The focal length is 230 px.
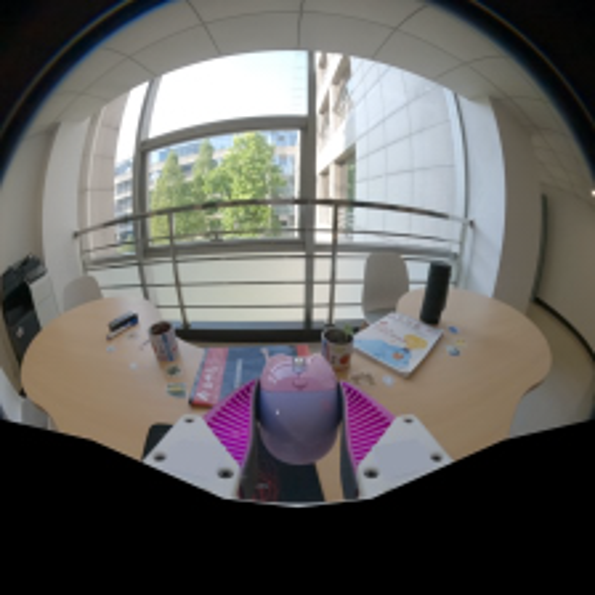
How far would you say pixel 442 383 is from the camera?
0.45 m

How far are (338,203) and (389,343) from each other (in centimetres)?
129.1

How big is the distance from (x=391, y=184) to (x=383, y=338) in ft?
6.51

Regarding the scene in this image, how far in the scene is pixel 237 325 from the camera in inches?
75.14

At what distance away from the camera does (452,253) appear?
1905 millimetres

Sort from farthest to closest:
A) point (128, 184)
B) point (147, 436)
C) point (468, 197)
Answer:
point (468, 197), point (128, 184), point (147, 436)

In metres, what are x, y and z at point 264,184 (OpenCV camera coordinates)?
(-0.256, -0.857, 1.623)

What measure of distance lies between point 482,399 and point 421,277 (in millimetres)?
1836

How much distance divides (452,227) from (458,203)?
0.29 meters

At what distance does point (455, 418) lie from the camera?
0.34m

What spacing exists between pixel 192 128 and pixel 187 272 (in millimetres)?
1260

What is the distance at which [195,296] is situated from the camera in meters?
1.88

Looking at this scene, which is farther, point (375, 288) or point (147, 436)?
point (375, 288)

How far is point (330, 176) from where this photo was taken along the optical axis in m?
1.76

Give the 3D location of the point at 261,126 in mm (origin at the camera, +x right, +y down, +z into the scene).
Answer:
(-281, -1326, 1429)

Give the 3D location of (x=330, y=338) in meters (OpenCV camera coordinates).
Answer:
(0.076, 0.096, 0.527)

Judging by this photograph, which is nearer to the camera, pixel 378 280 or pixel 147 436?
pixel 147 436

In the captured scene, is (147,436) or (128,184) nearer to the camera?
(147,436)

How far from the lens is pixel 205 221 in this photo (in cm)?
167.3

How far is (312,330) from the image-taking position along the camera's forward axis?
1.90m

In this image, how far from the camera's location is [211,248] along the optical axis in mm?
1770

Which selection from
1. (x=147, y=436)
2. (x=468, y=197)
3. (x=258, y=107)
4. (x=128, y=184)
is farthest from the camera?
(x=468, y=197)

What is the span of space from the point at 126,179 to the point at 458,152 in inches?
128.44
